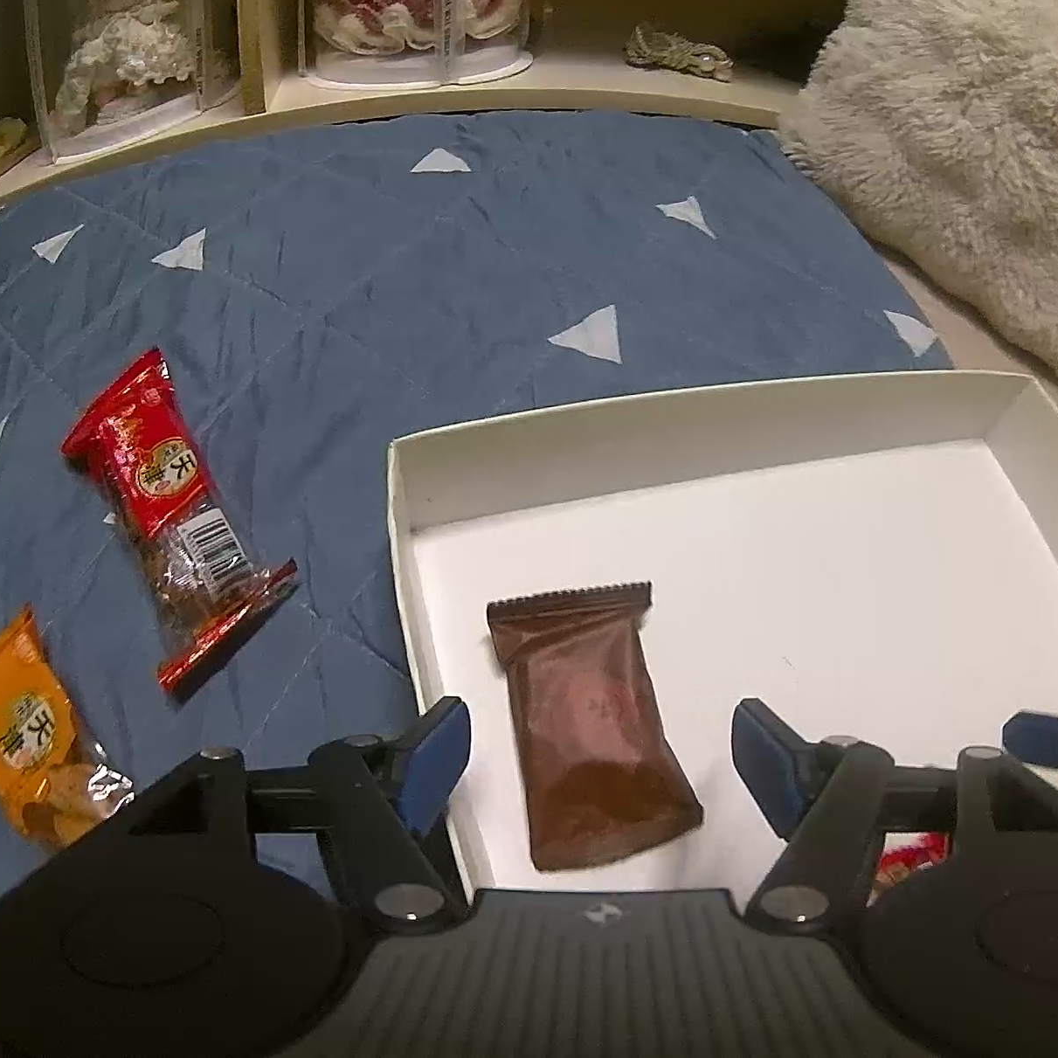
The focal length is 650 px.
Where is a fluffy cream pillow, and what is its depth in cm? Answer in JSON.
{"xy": [1021, 131], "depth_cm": 29.7}
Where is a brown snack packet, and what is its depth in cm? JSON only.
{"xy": [593, 718], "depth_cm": 19.8}
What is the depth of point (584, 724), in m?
0.197
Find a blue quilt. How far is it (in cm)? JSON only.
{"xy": [394, 254], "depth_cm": 29.5}
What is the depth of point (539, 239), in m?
0.320
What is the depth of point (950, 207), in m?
0.362
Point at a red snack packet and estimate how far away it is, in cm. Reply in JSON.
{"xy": [162, 498], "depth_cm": 19.1}
